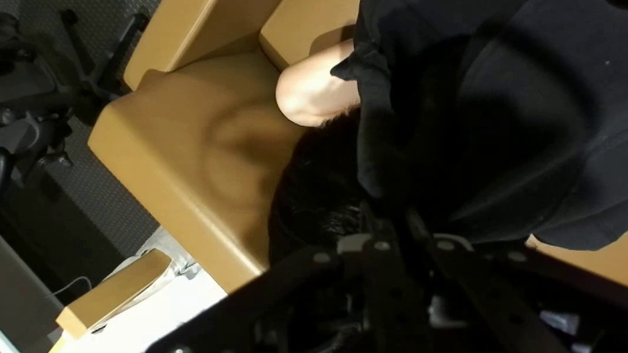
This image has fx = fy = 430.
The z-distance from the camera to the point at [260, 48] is 120 centimeters.
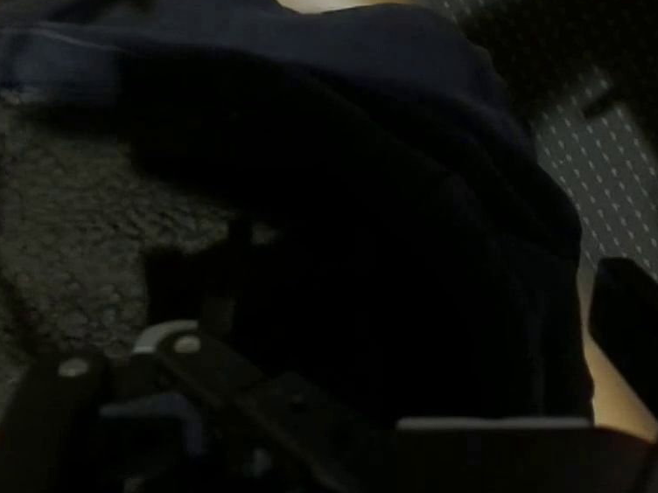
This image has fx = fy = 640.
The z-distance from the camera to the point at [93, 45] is 20 centimeters.
